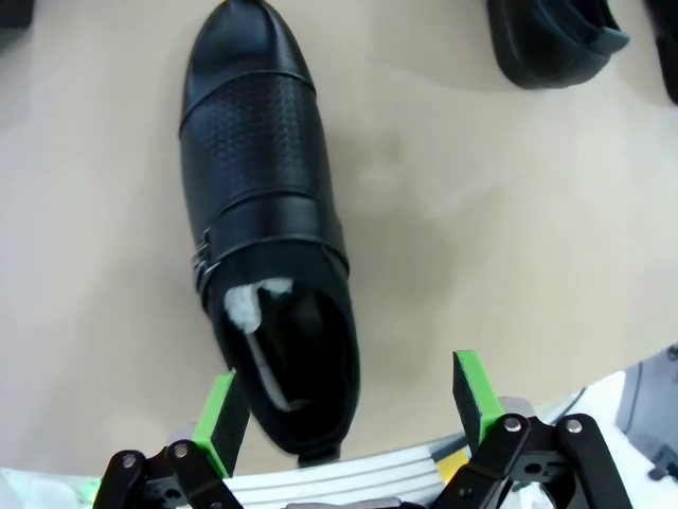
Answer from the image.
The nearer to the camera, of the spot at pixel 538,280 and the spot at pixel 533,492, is the spot at pixel 538,280.
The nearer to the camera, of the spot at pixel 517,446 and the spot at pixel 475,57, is the spot at pixel 517,446.
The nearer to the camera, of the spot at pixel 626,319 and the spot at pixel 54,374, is the spot at pixel 54,374.
